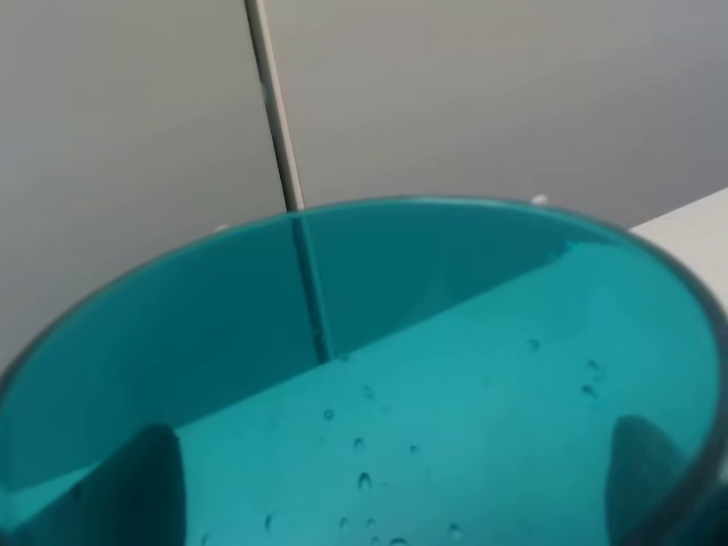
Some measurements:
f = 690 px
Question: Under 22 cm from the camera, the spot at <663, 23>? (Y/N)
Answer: N

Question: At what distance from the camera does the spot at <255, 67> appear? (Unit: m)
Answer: ~0.312 m

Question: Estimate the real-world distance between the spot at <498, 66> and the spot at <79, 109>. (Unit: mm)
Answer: ~202 mm

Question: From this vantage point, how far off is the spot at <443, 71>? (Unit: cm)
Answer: ~34.6 cm

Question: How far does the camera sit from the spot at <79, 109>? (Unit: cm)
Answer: ~29.4 cm

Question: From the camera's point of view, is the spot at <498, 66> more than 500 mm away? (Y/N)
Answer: N

